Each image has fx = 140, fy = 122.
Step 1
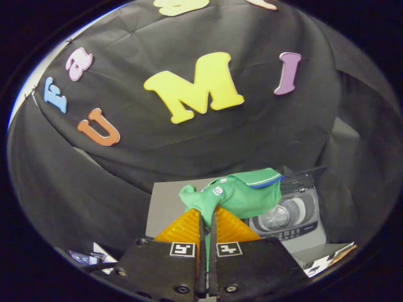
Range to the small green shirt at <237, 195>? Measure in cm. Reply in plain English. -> Somewhere near 12.8 centimeters.
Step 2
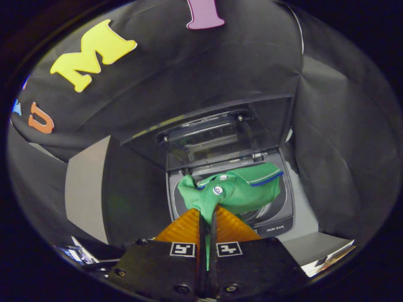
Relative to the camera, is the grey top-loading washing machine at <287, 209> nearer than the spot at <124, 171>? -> yes
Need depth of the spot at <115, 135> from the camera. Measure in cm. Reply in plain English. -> Depth: 72.9 centimeters.
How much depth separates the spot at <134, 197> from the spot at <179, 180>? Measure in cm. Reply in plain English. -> The spot at <179, 180> sits 9.3 centimeters further back.
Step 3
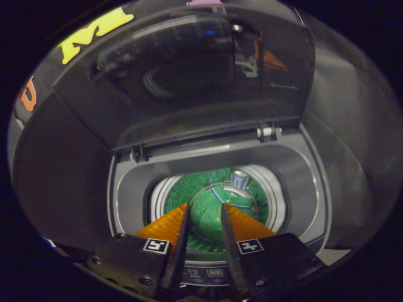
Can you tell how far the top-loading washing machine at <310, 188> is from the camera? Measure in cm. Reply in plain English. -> Somewhere near 14.6 centimeters.
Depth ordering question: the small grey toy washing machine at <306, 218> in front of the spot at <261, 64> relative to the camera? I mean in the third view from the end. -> no
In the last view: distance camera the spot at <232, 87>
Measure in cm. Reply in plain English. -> Around 14.8 centimeters.
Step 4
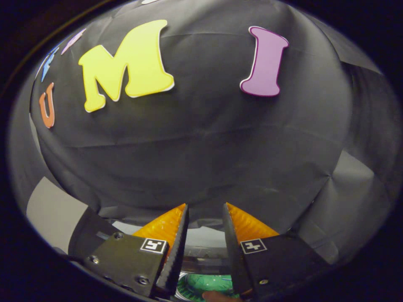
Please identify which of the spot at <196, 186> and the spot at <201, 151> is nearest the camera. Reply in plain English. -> The spot at <201, 151> is the nearer one.
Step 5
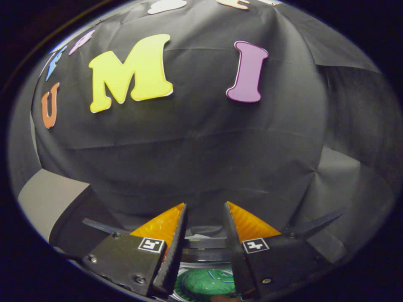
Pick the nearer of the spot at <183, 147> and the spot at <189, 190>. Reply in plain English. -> The spot at <183, 147> is closest.
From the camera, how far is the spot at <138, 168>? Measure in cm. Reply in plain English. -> Estimated at 52.2 centimeters.
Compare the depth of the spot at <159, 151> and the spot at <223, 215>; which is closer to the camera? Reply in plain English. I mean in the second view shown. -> Pretty sure it's the spot at <223, 215>.
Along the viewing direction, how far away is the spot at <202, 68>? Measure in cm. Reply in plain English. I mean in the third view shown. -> The depth is 12.5 centimeters.
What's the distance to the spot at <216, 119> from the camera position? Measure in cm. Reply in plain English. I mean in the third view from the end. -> I'd estimate 19.4 centimeters.
